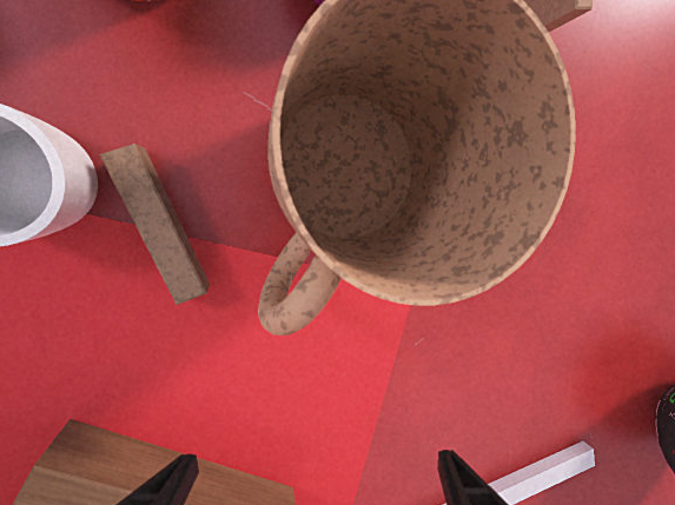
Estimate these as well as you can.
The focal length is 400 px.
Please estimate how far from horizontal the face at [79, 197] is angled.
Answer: around 88°
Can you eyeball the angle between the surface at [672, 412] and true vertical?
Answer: around 30°
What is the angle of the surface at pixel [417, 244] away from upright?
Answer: around 4°
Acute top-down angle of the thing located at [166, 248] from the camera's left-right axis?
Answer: around 70°
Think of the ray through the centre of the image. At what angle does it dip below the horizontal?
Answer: around 75°
